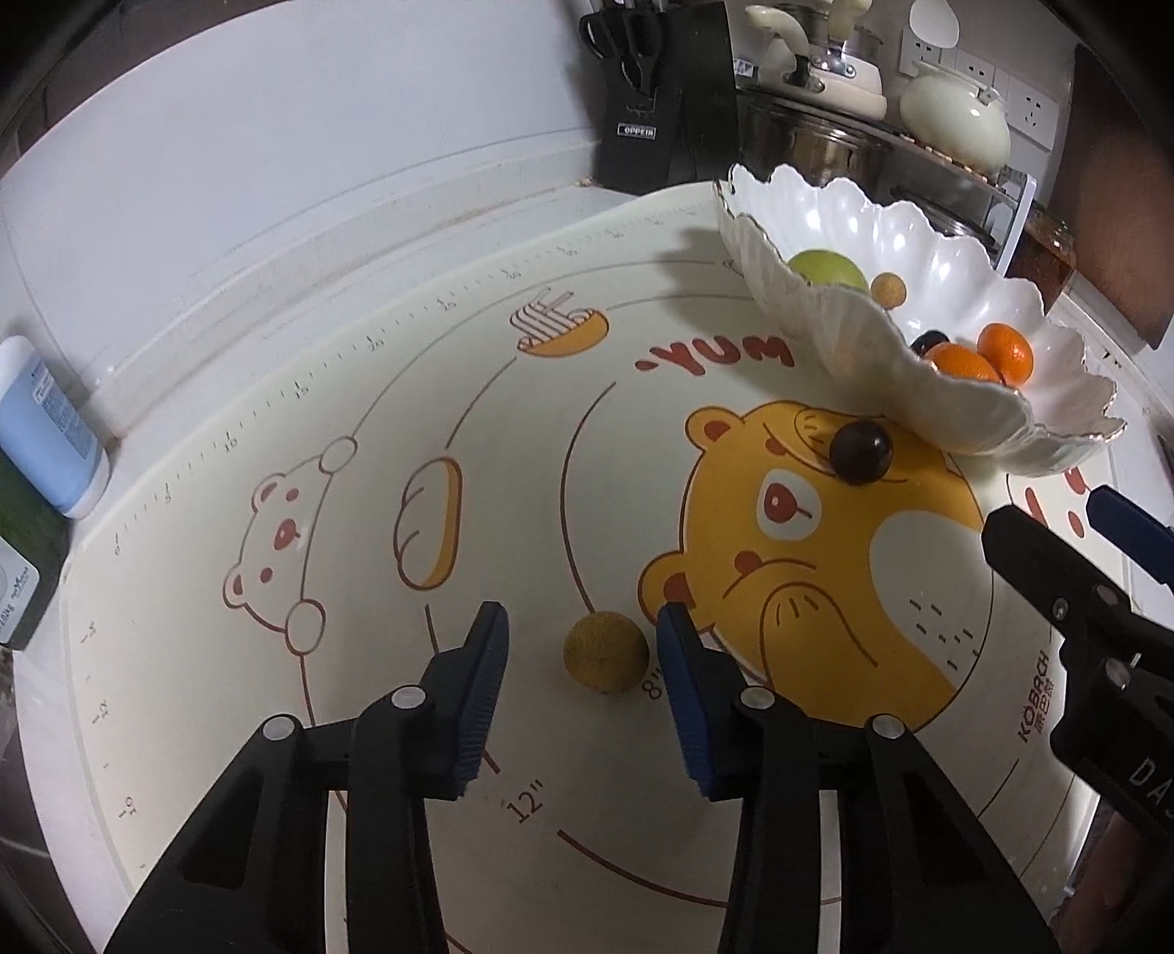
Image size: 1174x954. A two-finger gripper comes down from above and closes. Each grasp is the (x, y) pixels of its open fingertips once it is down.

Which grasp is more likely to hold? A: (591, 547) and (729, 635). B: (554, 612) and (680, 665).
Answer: B

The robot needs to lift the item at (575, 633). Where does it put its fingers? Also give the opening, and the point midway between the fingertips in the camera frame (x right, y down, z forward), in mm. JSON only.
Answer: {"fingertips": [[527, 647], [684, 668]], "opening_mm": 46, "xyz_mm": [7, 46, 124]}

